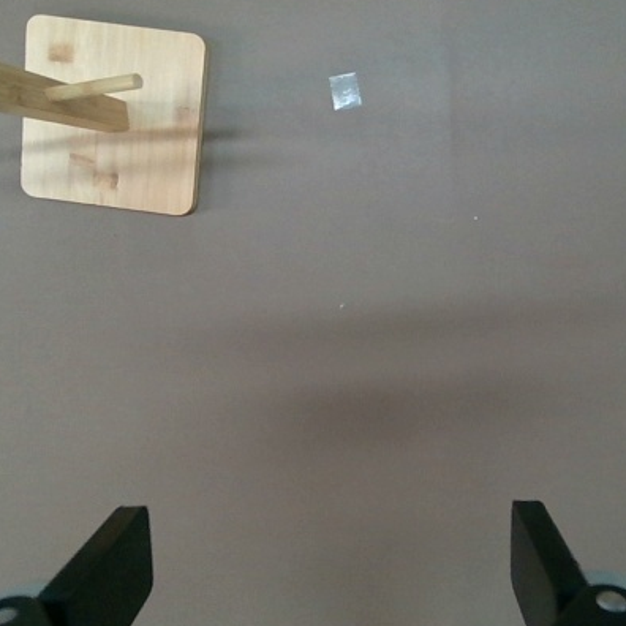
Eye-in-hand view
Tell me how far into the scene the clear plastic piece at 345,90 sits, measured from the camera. 54.1cm
